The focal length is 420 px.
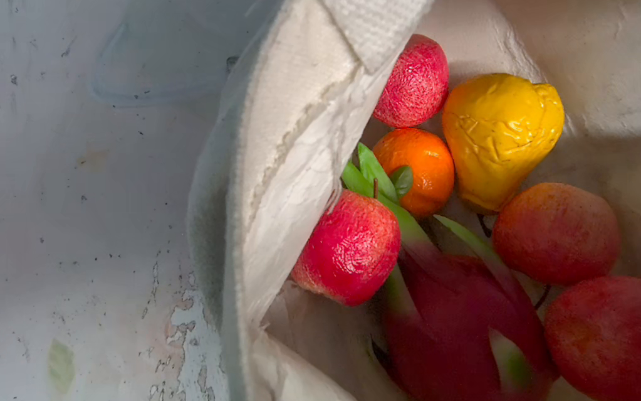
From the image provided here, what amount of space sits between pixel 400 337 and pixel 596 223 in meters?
0.112

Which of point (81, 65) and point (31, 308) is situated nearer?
point (31, 308)

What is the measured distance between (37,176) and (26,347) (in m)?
0.111

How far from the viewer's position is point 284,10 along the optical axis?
0.261ft

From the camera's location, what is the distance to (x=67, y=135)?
0.298m

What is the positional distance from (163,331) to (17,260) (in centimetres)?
11.1

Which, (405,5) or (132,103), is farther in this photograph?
(132,103)

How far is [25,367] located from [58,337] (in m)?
0.025

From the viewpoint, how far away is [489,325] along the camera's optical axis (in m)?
0.199

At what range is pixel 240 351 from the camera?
77mm

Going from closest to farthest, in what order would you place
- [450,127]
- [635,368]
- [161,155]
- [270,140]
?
1. [270,140]
2. [635,368]
3. [450,127]
4. [161,155]

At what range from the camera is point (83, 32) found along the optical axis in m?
0.321

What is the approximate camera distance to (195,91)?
33.2 centimetres

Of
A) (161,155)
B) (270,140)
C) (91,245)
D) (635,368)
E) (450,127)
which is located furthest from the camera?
(161,155)

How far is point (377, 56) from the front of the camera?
0.320 feet

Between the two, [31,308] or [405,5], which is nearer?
[405,5]

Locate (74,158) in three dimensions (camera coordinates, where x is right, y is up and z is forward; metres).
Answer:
(-0.186, 0.029, 0.295)

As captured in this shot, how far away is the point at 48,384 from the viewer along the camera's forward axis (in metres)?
0.258

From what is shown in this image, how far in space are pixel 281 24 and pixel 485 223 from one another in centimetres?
22.4

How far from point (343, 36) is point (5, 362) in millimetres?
297

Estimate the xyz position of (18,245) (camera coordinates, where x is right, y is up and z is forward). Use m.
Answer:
(-0.212, -0.029, 0.272)

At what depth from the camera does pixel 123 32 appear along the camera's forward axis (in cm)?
33.0

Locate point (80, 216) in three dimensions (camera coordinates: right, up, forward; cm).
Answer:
(-17.5, -1.1, 28.7)
